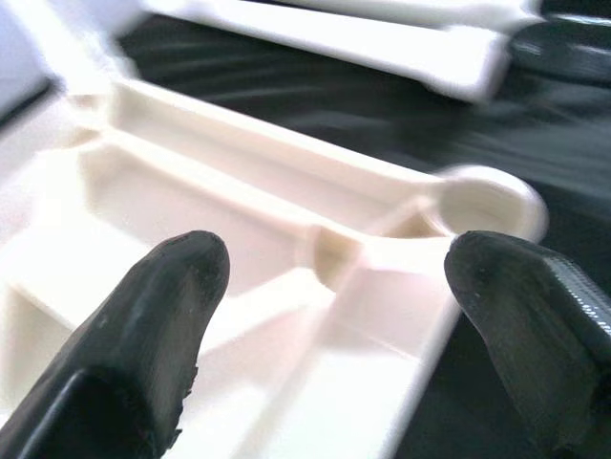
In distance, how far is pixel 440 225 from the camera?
23.1cm

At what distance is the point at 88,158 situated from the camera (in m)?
0.322

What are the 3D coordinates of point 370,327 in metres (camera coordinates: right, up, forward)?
(0.032, -0.052, 0.208)

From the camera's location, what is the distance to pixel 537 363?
0.069 m

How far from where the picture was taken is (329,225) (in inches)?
9.70

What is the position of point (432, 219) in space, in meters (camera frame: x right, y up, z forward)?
(0.073, 0.007, 0.232)

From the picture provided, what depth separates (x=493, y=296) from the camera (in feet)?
0.269

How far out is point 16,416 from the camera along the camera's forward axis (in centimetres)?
5.4

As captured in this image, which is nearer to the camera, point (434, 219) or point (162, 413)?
point (162, 413)

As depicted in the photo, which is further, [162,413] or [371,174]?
[371,174]

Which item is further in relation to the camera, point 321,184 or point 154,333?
point 321,184

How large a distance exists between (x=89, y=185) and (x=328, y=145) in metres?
0.196

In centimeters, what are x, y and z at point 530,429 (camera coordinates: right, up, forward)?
(4.0, -3.7, 7.1)

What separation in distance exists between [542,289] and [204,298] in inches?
2.62

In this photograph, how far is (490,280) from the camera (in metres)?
0.083

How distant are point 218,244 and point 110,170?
0.873ft

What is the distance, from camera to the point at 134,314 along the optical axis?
2.42 inches

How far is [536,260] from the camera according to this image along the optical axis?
0.229 ft

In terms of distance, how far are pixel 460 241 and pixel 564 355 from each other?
4.0 centimetres

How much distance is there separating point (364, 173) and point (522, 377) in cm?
20.0

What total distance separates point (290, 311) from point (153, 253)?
152 mm
